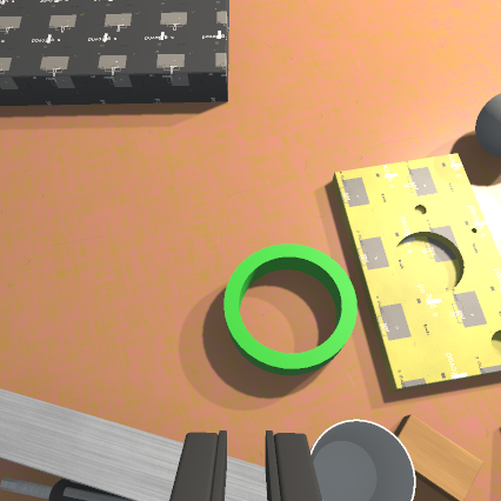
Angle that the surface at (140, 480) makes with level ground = 0°
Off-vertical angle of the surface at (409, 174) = 90°
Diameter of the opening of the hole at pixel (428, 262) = 5.4 centimetres
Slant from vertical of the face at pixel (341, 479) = 90°
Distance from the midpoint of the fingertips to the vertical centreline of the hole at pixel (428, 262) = 20.4 centimetres
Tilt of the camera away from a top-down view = 27°
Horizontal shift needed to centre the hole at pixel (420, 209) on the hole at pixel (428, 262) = 4.7 centimetres
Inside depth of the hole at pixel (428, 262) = 0.8 centimetres
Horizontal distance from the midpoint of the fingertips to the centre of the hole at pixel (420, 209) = 24.1 centimetres
